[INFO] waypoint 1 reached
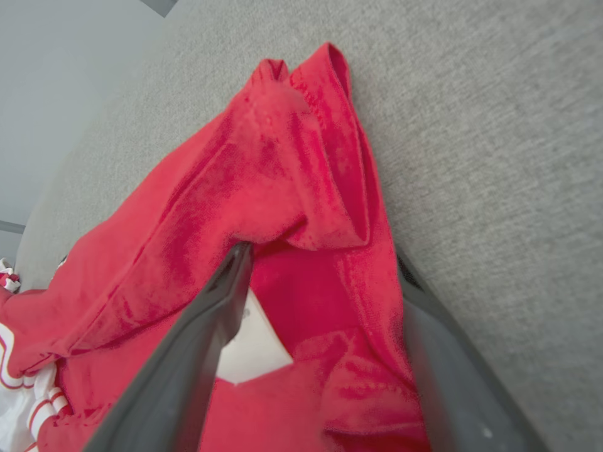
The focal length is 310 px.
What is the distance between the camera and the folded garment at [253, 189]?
96 millimeters

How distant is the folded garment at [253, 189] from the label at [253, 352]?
52 millimeters

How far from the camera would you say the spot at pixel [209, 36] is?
198 millimeters

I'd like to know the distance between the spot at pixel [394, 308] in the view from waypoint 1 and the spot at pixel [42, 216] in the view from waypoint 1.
487 millimeters

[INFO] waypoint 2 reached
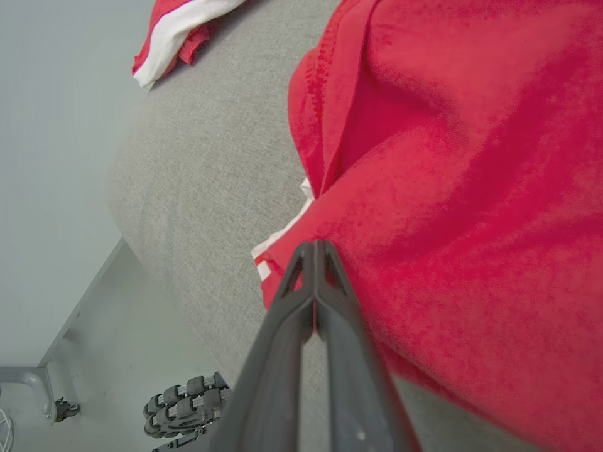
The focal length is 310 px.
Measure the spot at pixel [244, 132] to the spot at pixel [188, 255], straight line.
99 millimeters

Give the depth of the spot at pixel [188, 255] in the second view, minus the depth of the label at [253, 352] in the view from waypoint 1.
126 millimeters

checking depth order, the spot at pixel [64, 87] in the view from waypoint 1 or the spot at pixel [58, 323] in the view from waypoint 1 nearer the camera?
The spot at pixel [58, 323] in the view from waypoint 1

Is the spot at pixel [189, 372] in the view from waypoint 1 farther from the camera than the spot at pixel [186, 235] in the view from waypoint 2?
No

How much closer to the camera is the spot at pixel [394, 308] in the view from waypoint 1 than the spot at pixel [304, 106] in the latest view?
42 millimeters

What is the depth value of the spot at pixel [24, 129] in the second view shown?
707 millimeters

